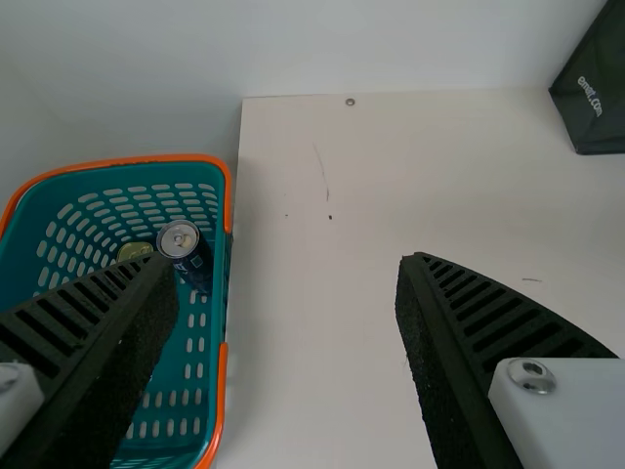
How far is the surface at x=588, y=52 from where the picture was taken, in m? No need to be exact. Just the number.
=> 0.51
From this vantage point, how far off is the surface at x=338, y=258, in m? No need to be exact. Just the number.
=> 0.48
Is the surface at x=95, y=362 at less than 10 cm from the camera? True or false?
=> True.
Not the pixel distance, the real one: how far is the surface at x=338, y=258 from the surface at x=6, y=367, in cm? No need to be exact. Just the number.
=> 42
